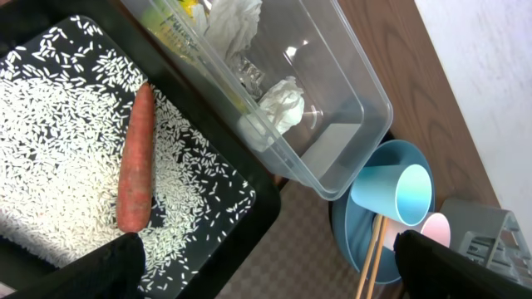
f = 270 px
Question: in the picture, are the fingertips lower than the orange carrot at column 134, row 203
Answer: yes

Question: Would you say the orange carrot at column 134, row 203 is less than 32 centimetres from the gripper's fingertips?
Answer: yes

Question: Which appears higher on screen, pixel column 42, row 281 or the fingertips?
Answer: the fingertips

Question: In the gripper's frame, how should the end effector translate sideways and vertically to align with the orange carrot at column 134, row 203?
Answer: left 11.2 centimetres, down 6.7 centimetres

